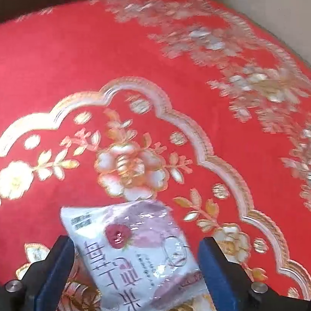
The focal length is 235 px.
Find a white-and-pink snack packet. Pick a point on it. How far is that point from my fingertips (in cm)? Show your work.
Where the fingertips would meet: at (137, 249), depth ≈ 12.9 cm
White-and-pink snack packet: at (138, 264), depth ≈ 11.8 cm
Ahead = object depth - fingertip depth = 11.8 - 12.9 = -1.1 cm
Right of the fingertips ≈ 0.0 cm
Down from the fingertips ≈ 0.5 cm
Total distance = sqrt(ahead^2 + right^2 + down^2) = sqrt((-1.1)^2 + 0.0^2 + 0.5^2) = 1.2 cm
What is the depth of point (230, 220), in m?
0.154
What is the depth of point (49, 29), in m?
0.239
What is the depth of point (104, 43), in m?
0.228
